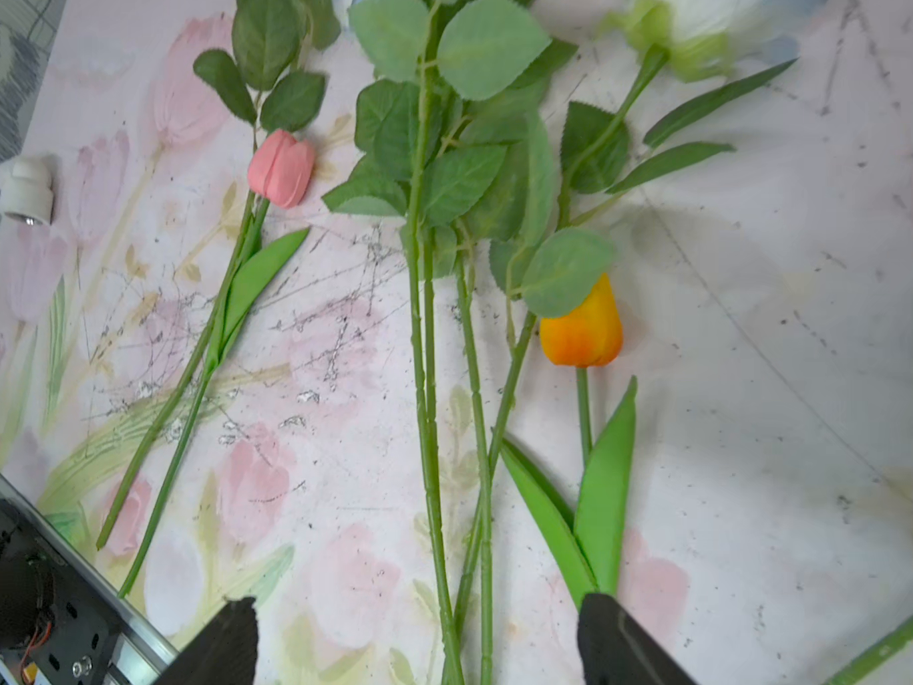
Gripper direction (vertical, image) to get closer to the pink tulip bud at (279, 172): up.
Along the image's vertical axis, the orange tulip at (582, 339) is displaced from the pink tulip bud at (279, 172) in this direction: down.
The horizontal direction the orange tulip at (582, 339) must move in the image to reach the pink tulip bud at (279, 172) is left.
